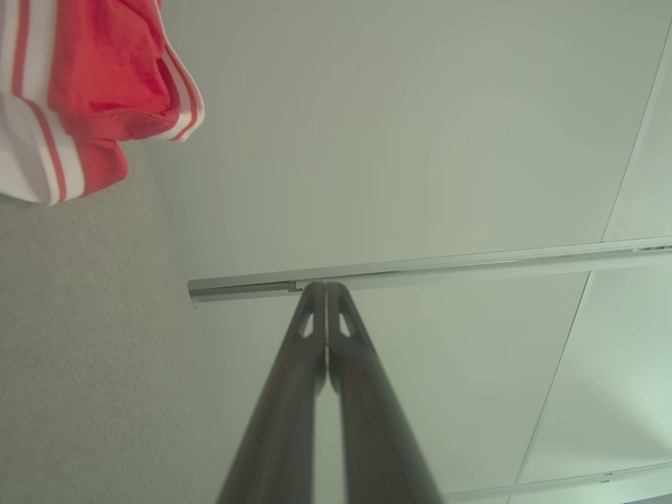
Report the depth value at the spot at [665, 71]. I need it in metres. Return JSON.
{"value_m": 0.527}
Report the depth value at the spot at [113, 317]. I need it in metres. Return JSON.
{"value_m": 0.250}
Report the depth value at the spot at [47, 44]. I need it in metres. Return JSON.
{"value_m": 0.134}
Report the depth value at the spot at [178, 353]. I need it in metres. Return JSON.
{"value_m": 0.357}
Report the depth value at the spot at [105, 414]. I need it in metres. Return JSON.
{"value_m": 0.223}
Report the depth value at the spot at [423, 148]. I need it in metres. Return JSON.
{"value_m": 0.558}
